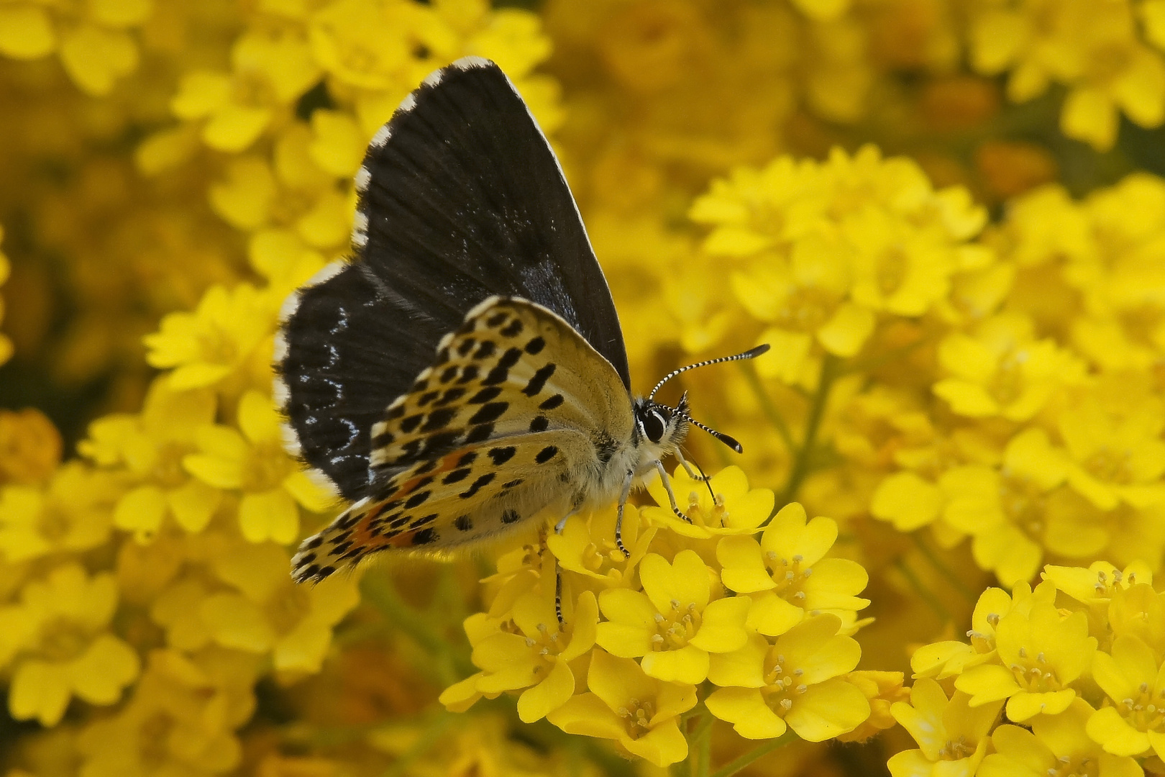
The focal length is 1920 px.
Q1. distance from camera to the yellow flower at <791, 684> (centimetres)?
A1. 5.2 cm

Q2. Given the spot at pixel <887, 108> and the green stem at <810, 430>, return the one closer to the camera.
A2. the green stem at <810, 430>

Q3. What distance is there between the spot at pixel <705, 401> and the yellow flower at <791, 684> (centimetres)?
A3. 2.1 cm

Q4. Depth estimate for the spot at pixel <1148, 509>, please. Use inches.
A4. 2.4 in

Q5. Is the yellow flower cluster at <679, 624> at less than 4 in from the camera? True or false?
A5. true

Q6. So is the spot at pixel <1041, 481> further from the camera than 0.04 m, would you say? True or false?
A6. true

